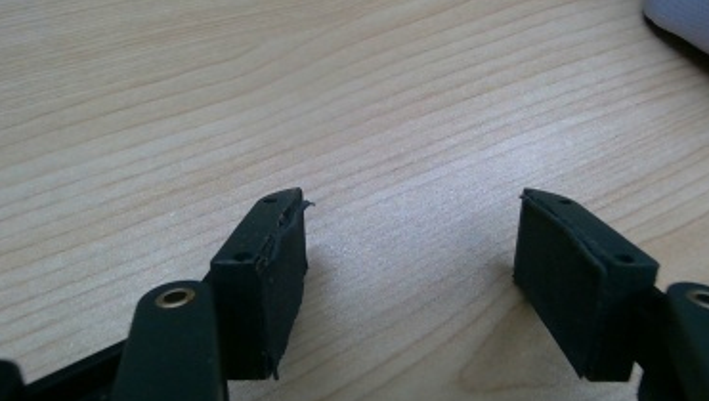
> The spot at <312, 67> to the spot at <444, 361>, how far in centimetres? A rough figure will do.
11
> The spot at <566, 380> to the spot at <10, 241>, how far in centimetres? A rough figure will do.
15
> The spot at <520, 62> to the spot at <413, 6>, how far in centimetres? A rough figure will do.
5
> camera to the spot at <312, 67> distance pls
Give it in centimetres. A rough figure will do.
15
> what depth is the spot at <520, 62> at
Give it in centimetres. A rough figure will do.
15
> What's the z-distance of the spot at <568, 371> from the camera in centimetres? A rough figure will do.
10
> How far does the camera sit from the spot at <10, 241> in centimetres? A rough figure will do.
12
